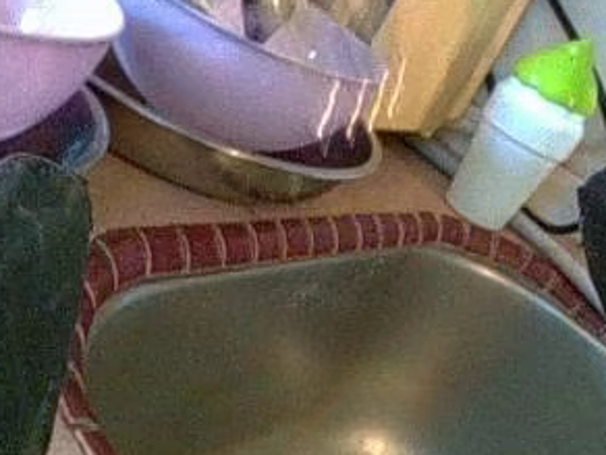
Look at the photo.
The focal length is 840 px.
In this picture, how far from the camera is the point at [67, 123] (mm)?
About 275 mm from the camera.
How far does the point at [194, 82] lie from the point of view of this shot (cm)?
33.5 cm or so.
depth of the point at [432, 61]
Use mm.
The point at [432, 61] sits about 460 mm away.
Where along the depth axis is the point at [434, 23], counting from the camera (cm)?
About 44.0 cm from the camera.
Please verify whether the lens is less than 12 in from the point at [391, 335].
no
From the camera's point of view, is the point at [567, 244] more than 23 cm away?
yes
